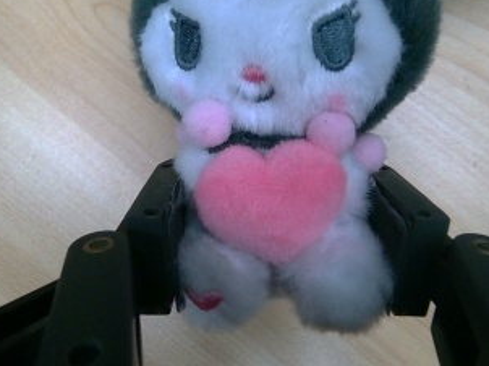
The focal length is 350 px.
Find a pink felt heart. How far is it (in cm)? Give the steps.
Position in the image: (269, 196)
Endpoints: (211, 164), (329, 222)
Size in pixels = sqrt((329 - 211)^2 + (222 - 164)^2) = 131 px
True size ≈ 2.3 cm
Depth = focal length * true size / size in pixels = 350 * 2.3 / 131 = 6.1 cm
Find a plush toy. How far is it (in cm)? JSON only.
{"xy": [282, 59], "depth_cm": 5.7}
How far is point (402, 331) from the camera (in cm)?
15.8
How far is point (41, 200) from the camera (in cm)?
15.7
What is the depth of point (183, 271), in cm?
7.3
